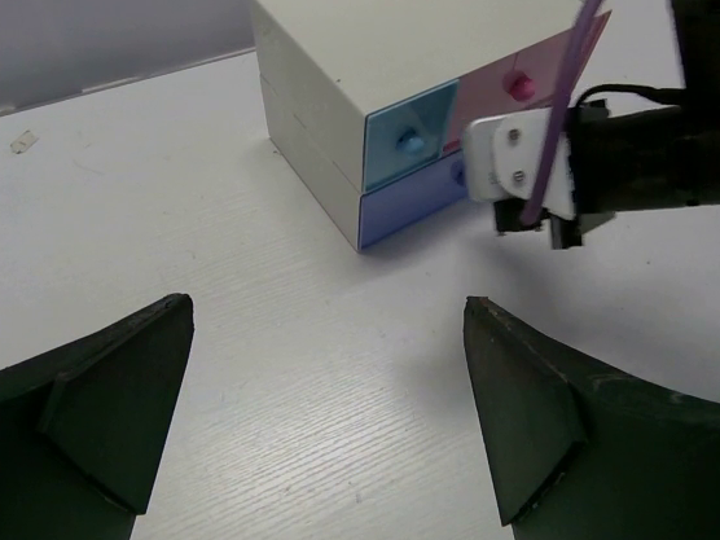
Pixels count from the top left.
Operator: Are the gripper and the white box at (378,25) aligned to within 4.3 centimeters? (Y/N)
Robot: N.
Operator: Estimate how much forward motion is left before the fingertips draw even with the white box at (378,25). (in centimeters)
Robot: 28.2 centimeters.
